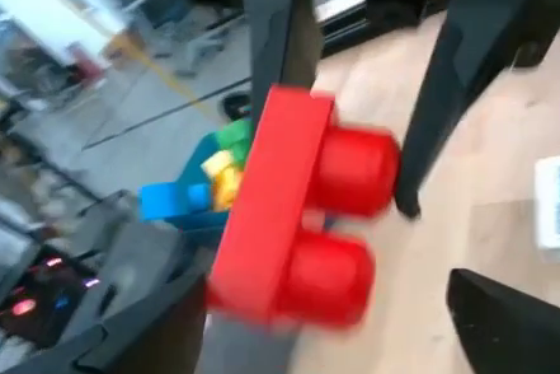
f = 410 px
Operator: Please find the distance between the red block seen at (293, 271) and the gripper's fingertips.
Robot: 1.0 centimetres
